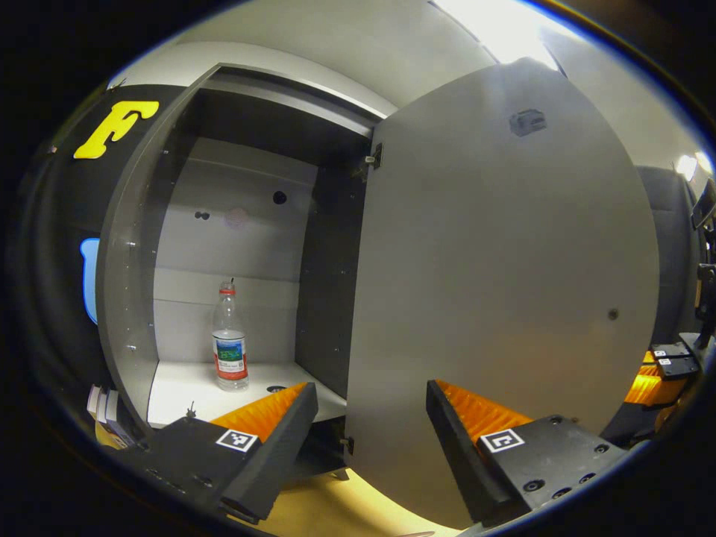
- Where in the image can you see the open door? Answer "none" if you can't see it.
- <500, 284>
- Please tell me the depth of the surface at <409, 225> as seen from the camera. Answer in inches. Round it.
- about 11 inches
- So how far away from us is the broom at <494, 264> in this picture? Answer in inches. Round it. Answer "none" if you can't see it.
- none
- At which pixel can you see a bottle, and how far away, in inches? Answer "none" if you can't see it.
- <230, 339>, 14 inches
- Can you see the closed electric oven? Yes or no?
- no
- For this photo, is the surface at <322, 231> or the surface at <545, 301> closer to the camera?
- the surface at <545, 301>
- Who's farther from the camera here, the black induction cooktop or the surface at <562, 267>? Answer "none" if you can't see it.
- none
